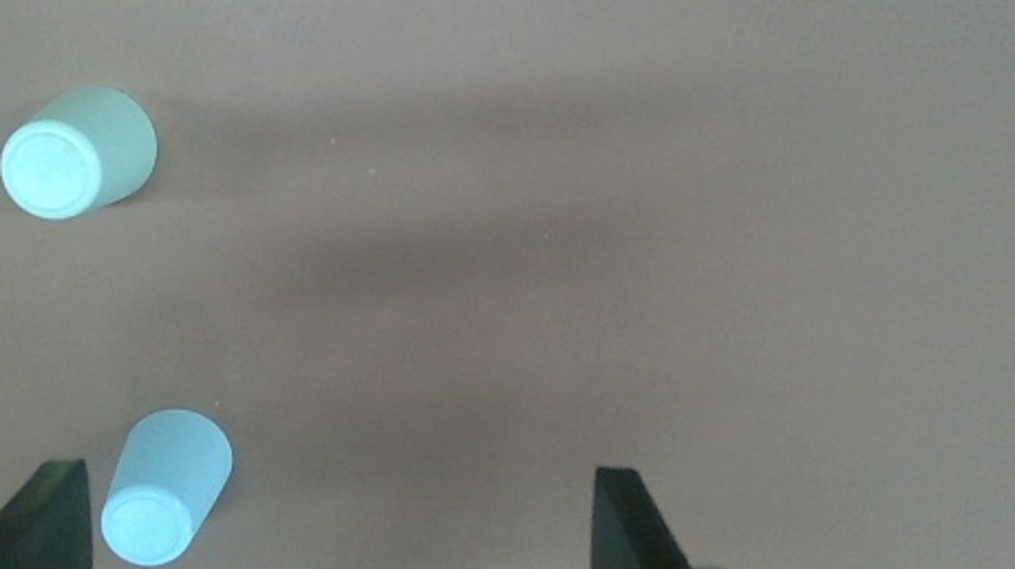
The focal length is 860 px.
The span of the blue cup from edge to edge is 67 millimeters.
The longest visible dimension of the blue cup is 103 millimeters.
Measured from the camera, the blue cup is 524 millimeters away.
